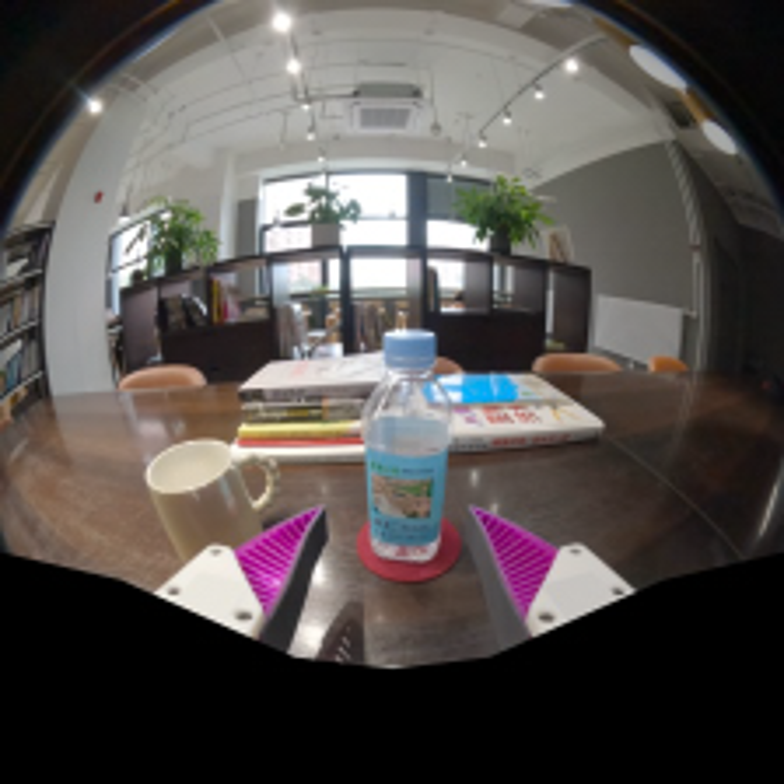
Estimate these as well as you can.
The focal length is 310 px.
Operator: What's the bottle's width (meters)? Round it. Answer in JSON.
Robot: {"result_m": 0.05}
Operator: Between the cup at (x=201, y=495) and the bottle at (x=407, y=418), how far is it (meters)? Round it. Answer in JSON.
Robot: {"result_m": 0.15}
